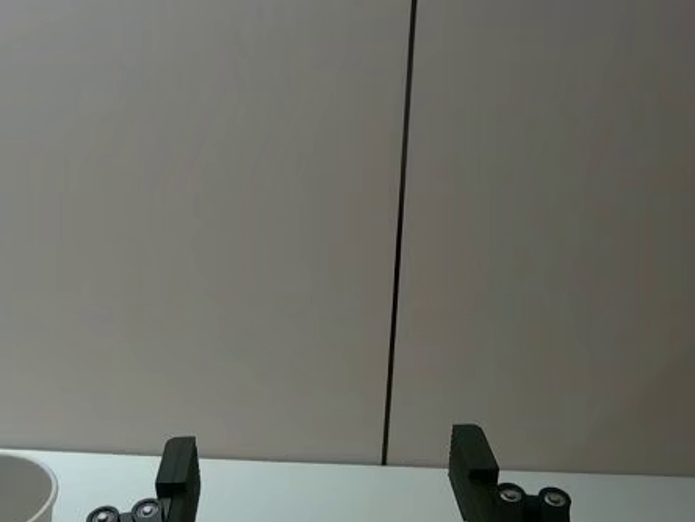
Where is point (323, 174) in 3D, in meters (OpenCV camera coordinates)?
(-0.019, -0.066, 0.475)

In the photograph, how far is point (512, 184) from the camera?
1.567 feet

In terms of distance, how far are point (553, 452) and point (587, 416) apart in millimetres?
43

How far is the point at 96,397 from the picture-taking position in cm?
51.8

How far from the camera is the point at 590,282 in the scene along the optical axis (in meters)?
0.497

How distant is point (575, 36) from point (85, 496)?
50.1cm

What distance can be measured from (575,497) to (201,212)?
0.373m

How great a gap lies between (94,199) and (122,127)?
0.203 ft

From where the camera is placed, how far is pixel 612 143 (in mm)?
469

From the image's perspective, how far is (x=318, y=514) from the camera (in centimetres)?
46.1

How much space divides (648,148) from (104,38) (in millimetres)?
411

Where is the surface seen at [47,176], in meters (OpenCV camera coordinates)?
(-0.236, -0.067, 0.470)

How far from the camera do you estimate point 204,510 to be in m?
0.456

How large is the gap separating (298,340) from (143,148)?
197mm

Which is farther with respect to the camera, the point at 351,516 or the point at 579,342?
the point at 579,342

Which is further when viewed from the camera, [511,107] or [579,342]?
[579,342]

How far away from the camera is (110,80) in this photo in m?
0.454

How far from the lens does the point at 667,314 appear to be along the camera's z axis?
0.503 m

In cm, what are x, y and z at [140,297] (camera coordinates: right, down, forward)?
(-17.1, 3.0, 49.7)

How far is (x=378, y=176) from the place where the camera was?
0.476 metres
